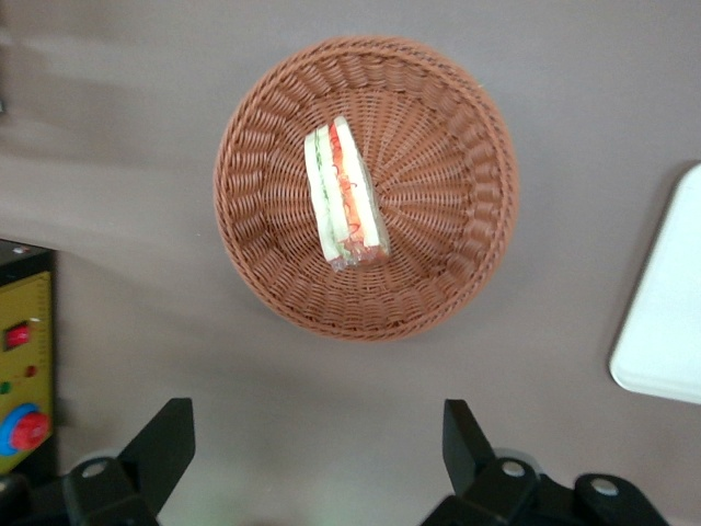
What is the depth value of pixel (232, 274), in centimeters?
approximately 49.9 centimeters
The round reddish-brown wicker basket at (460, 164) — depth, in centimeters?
approximately 43.8 centimeters
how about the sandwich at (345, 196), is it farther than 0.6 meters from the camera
no
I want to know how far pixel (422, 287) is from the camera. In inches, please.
approximately 18.3 inches
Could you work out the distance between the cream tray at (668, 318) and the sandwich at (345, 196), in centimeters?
approximately 39.5 centimeters
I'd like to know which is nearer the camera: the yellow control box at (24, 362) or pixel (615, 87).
pixel (615, 87)
